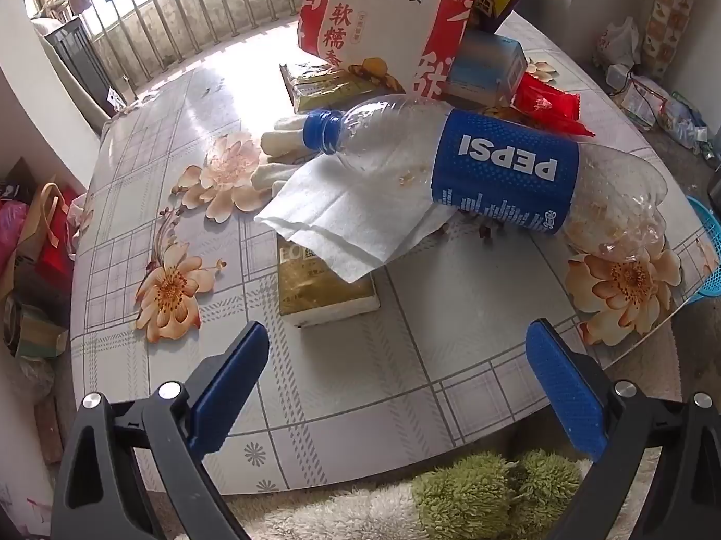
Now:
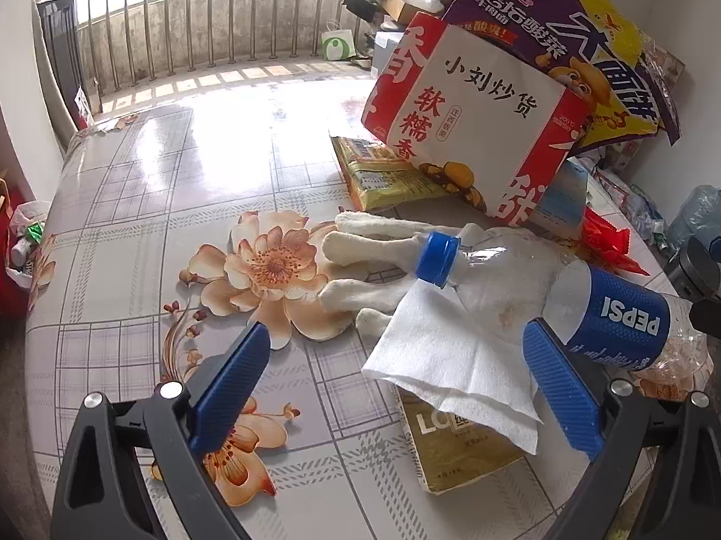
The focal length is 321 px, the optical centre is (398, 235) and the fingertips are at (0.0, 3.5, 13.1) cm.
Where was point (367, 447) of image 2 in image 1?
[264, 288]
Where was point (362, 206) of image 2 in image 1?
[296, 111]
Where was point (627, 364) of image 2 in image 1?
[528, 219]
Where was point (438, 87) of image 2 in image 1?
[345, 1]
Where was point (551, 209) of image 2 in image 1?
[467, 79]
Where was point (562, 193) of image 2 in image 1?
[479, 63]
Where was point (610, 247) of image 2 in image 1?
[553, 112]
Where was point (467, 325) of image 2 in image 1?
[347, 181]
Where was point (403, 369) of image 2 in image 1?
[275, 213]
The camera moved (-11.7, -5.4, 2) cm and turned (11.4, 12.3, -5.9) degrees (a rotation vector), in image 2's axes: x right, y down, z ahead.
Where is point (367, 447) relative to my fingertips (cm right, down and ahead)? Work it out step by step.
Match in image 1: (264, 288)
Lens distortion: large, but it mostly cancels out here
Corrected for the turn = (264, 288) rotated by (-11.4, -12.3, 5.9) degrees = (153, 348)
Parallax in x = 153 - 367 = -214 px
Pixels from centre = 153 - 398 = -245 px
Depth = (focal length * move right - pixels from centre * move ahead) / parallax = (321 * (-11.7) - (-245) * 2) / (-214) = (-3755.7 - (-490)) / (-214) = -3265.7 / (-214) = 15.3 cm
Right of the camera ~ -1.8 cm
Down from the camera ~ 12.1 cm
From the fingertips = (right, down, depth) - fingertips = (-1.8, 12.1, 15.3) - (0.0, 3.5, 13.1) = (-1.8, 8.6, 2.2) cm
Between the fingers? no
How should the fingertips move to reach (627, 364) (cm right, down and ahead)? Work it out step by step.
Match in image 1: (528, 219)
Lens distortion: too large to triangulate
Depth by eye ~ 15.9 cm
Right of the camera ~ 15.1 cm
Down from the camera ~ 8.5 cm
From the fingertips = (right, down, depth) - fingertips = (15.1, 8.5, 15.9) - (0.0, 3.5, 13.1) = (15.1, 5.0, 2.8) cm
Between the fingers? no
